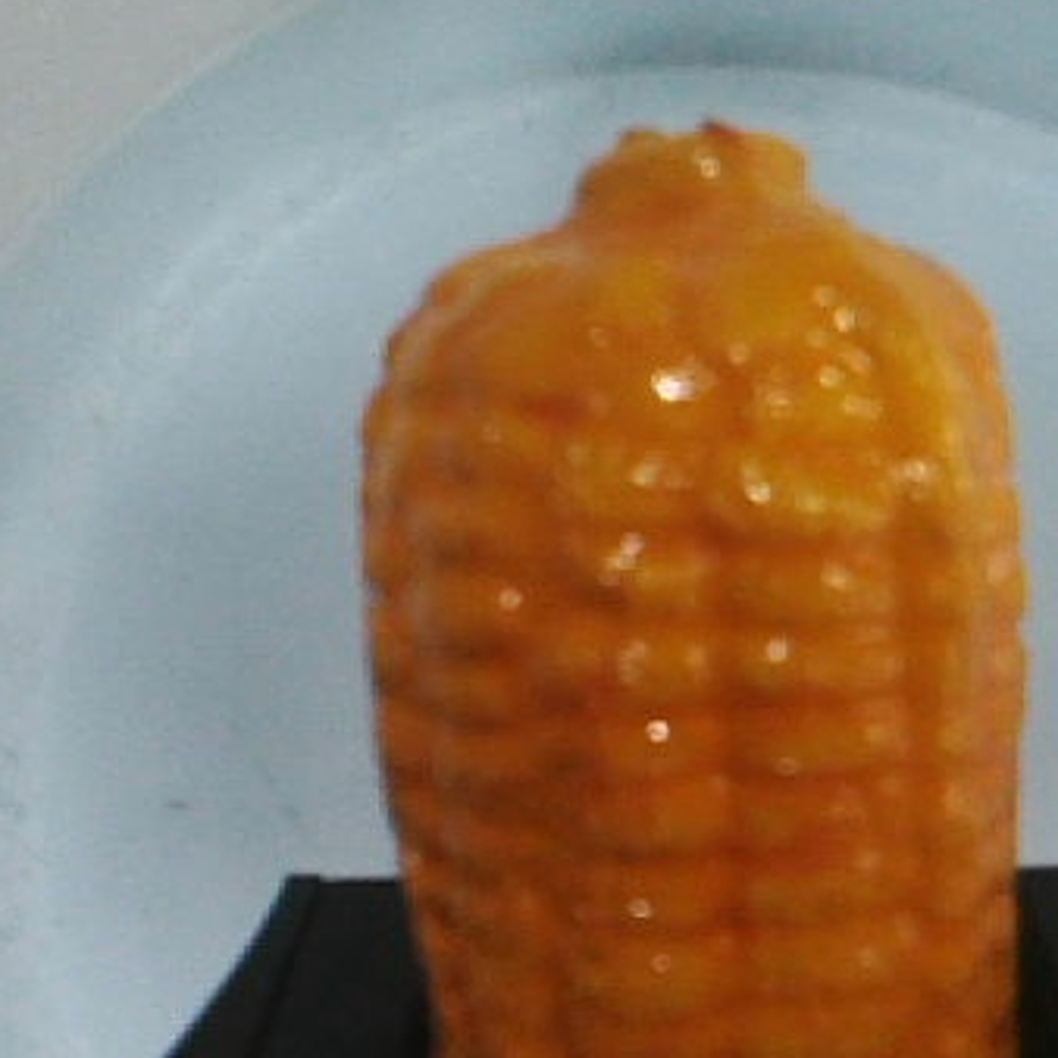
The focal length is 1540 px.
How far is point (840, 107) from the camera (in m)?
0.17
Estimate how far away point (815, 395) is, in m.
0.08
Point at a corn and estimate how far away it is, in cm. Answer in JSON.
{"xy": [696, 511], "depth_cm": 8.3}
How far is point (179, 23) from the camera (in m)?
0.17
